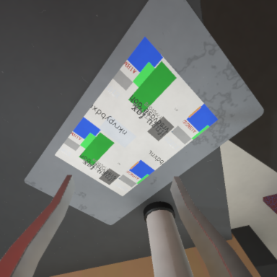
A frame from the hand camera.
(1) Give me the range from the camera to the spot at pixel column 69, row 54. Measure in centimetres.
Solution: 21.4 centimetres
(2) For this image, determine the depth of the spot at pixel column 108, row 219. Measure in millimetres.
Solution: 416 millimetres
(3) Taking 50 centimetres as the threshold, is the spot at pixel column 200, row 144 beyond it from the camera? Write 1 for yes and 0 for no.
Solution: 0
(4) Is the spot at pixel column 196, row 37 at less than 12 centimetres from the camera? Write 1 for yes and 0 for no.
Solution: 0
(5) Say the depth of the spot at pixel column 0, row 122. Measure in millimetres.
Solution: 248 millimetres
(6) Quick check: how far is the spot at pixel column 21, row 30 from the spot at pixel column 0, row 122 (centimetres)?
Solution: 18.1 centimetres
